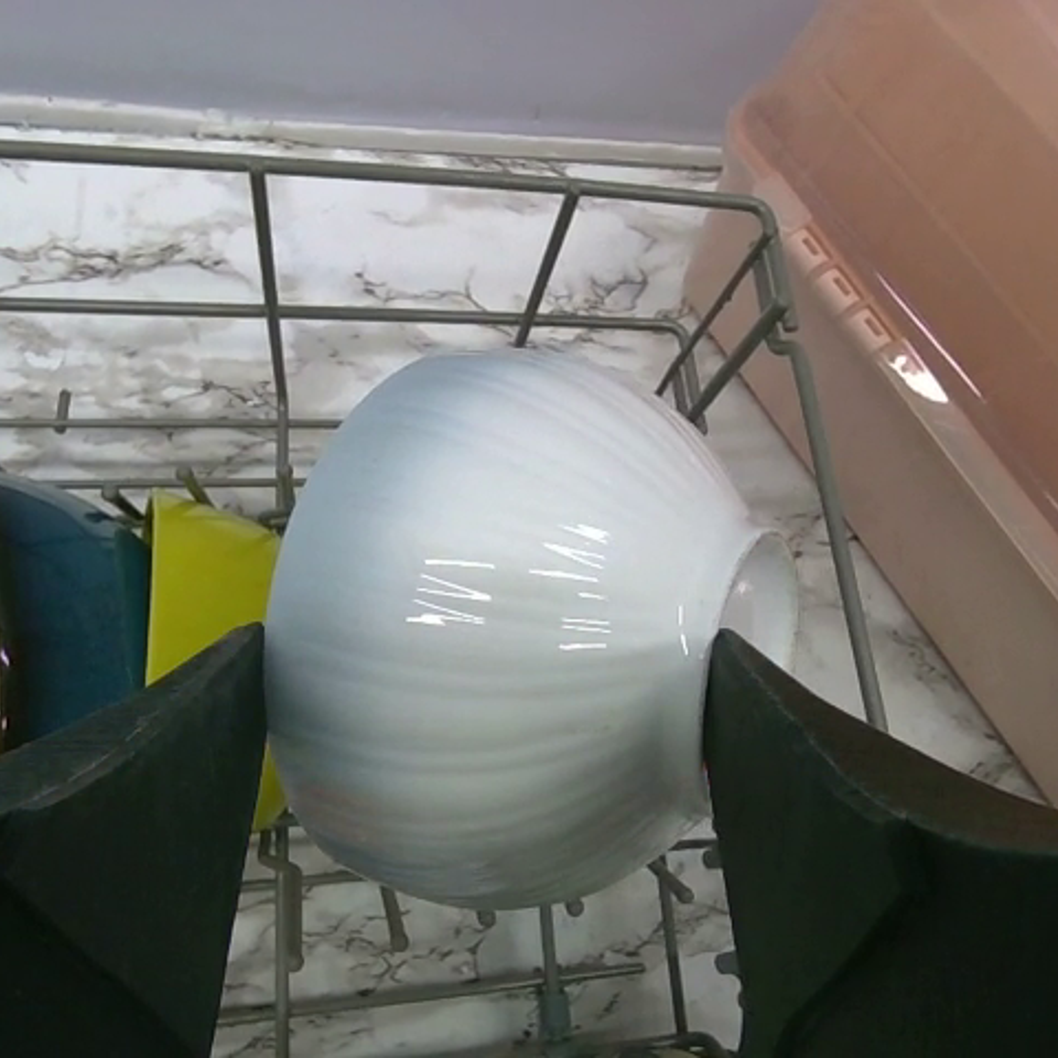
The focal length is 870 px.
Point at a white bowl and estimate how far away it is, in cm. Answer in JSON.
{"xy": [508, 618], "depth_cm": 13.3}
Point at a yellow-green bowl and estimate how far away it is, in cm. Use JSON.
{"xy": [208, 600], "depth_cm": 22.3}
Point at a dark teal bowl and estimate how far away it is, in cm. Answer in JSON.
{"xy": [34, 609], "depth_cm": 19.3}
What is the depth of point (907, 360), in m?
0.316
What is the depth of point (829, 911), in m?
0.084
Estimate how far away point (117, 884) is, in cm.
9.0
